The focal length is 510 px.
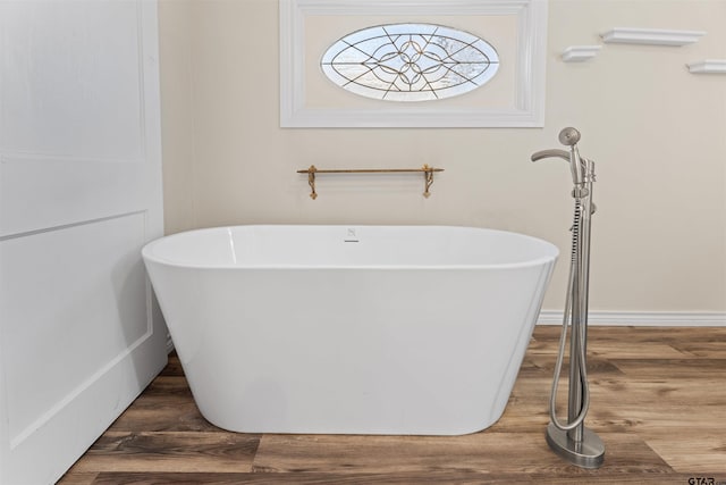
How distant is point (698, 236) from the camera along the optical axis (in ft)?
9.10

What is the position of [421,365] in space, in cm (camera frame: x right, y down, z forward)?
(18, 39, 159)

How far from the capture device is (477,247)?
2.46 metres

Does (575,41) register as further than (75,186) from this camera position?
Yes

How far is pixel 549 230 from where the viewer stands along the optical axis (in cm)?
277

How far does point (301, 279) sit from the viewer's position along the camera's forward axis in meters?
1.50

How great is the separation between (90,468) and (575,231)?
5.21 ft

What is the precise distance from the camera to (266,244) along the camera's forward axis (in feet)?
8.39

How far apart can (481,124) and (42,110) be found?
6.64 feet

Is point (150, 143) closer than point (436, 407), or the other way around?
point (436, 407)

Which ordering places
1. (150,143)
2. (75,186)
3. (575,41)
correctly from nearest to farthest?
(75,186)
(150,143)
(575,41)

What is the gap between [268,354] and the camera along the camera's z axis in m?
1.59

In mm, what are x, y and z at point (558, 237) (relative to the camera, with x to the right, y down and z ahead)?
(1074, -25, 2773)

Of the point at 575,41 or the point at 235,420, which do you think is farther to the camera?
the point at 575,41

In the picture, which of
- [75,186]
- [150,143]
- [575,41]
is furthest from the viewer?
[575,41]

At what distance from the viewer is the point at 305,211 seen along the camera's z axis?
2.78m

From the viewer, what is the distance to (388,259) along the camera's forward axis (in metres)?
2.55

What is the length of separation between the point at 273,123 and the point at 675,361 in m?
2.28

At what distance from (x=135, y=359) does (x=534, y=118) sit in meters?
2.22

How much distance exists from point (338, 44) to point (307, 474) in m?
2.13

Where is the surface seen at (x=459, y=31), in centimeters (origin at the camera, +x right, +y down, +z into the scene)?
(52, -113, 271)

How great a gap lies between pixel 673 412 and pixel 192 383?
170cm

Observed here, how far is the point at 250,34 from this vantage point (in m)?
2.68
